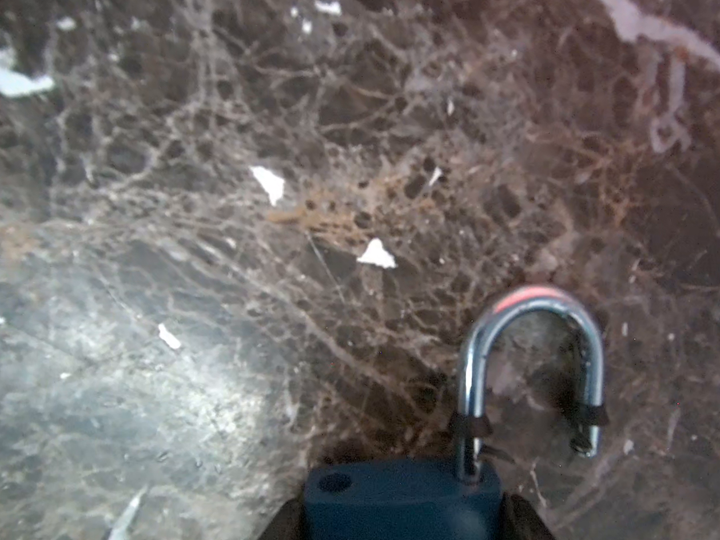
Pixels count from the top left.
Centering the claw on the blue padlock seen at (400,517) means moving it 1 millimetre to the right and 13 millimetres up.
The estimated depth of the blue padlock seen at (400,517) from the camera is 80 millimetres.
